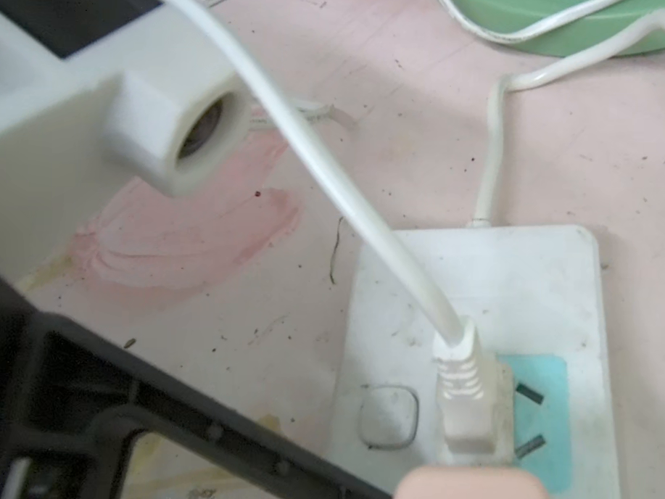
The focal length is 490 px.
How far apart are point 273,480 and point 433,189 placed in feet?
0.437

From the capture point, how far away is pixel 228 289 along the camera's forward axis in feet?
0.701

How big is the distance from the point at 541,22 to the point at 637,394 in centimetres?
15.9

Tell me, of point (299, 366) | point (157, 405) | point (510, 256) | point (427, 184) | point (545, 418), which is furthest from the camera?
point (427, 184)

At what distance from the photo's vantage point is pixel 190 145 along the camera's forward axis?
12.0 cm

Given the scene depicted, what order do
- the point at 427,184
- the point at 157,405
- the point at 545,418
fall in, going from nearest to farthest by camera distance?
the point at 157,405 < the point at 545,418 < the point at 427,184

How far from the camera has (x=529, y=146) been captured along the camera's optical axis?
201 millimetres

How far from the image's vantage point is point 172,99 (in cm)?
11.1

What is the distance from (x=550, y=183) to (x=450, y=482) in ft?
0.483

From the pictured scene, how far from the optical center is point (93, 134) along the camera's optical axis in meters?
0.116

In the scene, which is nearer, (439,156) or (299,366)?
(299,366)

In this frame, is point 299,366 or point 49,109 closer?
point 49,109

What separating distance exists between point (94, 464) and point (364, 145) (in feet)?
0.550

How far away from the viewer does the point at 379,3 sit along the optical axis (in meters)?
0.291

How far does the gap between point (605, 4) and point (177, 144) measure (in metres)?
0.187

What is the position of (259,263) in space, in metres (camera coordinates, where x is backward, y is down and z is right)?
(-0.215, 0.007, -0.027)

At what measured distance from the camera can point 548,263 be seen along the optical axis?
15.1 centimetres

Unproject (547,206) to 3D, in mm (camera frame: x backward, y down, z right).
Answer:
(-181, -16, 85)

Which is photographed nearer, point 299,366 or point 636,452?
point 636,452

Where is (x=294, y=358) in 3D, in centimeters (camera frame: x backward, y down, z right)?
(-18.5, 3.8, -1.2)

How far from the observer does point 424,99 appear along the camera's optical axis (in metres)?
0.237

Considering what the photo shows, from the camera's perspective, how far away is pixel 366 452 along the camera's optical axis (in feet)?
0.461

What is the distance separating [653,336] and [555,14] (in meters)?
0.142
